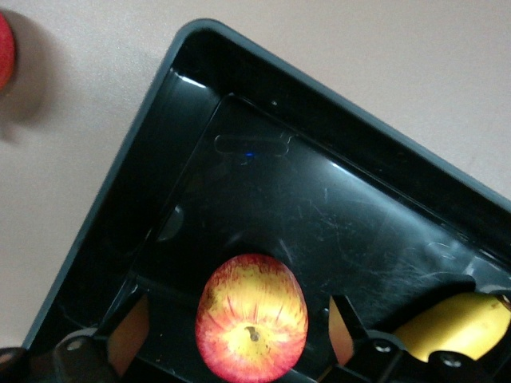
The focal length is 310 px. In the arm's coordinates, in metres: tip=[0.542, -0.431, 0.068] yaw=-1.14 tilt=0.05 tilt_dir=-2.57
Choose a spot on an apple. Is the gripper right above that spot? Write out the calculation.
Apple: pixel (251, 326)
Where the gripper would land: (238, 311)
Gap right in the picture ~ 0.007 m
Gap up in the picture ~ -0.006 m
Picture right, in the arm's axes = (cos(yaw), sin(yaw)) = (cos(-1.14), sin(-1.14)) = (0.418, -0.909)
Picture up, in the arm's axes = (-sin(yaw), cos(yaw)) = (0.909, 0.418)
Move = gap right * picture right + gap up * picture up = 0.007 * (0.418, -0.909) + (-0.006) * (0.909, 0.418) = (-0.003, -0.009) m
Goal = tip + move = (0.542, -0.431) + (-0.003, -0.009) = (0.539, -0.440) m
Distance to move = sqrt((-0.003)**2 + (-0.009)**2) = 0.009 m
Lined up (within 0.02 m)? 0.009 < 0.02, so yes
